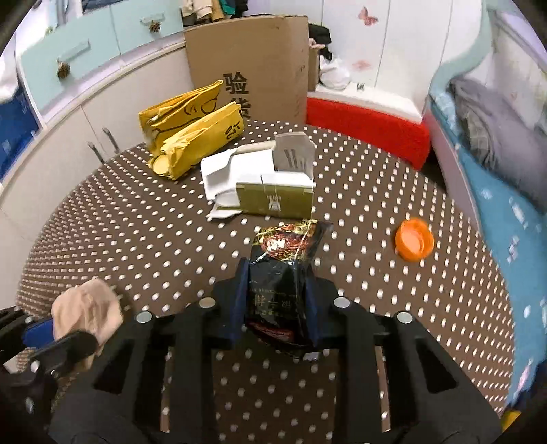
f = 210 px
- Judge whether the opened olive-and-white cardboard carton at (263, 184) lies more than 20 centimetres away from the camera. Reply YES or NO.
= NO
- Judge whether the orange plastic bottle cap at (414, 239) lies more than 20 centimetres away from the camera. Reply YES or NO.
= NO
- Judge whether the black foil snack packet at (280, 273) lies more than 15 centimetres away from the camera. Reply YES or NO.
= NO
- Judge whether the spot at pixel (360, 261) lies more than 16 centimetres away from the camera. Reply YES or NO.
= NO
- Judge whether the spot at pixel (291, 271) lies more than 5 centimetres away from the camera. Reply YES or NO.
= YES
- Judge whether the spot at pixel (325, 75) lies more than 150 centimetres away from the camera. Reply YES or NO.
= NO
